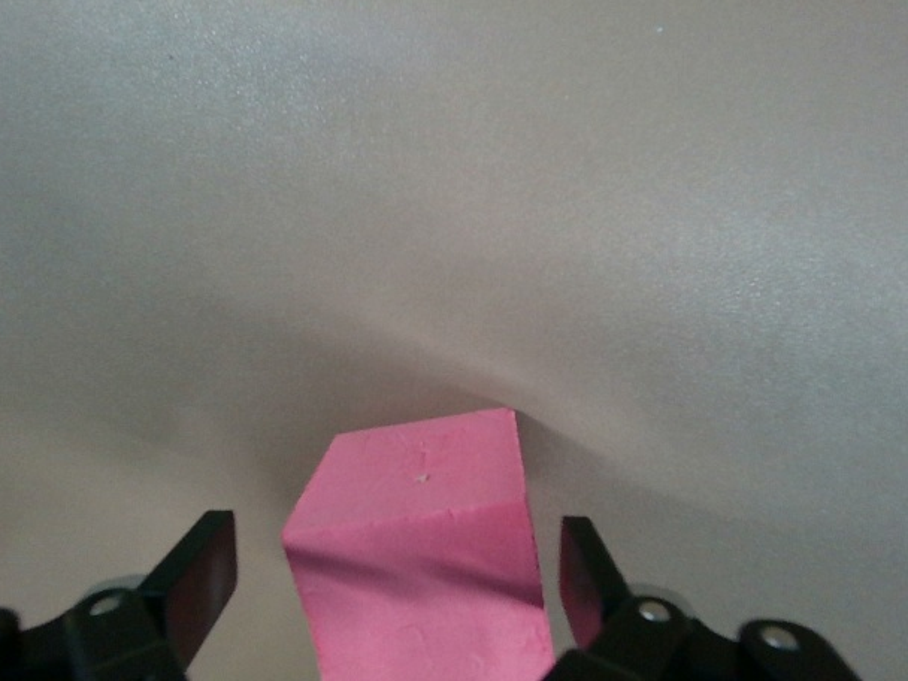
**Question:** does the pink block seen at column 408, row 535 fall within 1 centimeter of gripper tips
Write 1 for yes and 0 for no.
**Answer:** 0

